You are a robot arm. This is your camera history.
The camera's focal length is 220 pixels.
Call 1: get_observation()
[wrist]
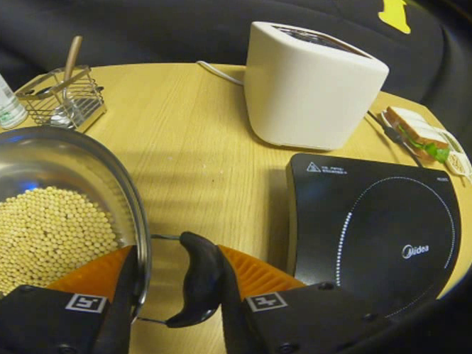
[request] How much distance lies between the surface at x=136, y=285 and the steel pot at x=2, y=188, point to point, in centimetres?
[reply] Somewhere around 20.3 centimeters.
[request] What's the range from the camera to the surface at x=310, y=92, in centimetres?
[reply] The camera is 18.0 centimeters from the surface at x=310, y=92.
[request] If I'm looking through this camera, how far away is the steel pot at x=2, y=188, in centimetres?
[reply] Estimated at 12.1 centimeters.
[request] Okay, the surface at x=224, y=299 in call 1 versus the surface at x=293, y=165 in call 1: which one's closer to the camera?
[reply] The surface at x=224, y=299 in call 1.
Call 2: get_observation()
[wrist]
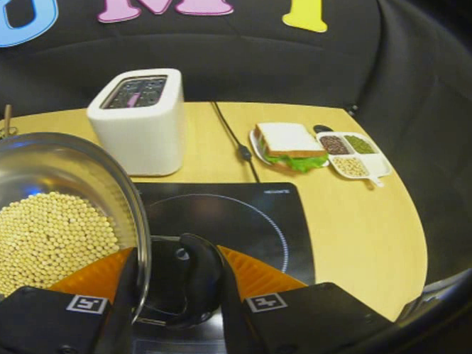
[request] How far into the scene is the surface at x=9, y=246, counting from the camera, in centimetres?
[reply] It's about 10.4 centimeters away.
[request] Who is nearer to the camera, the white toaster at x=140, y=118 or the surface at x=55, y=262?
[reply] the surface at x=55, y=262
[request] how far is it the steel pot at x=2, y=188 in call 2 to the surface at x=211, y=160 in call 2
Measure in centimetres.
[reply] Best guess: 32.0 centimeters.
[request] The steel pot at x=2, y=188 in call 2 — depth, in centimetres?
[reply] 12.4 centimeters or so.
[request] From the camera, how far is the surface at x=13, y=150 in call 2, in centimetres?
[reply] Its depth is about 12.4 centimeters.
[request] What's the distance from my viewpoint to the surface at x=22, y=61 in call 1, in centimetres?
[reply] 31.3 centimeters.
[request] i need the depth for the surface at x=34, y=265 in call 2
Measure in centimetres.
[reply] I'd say 10.8 centimeters.
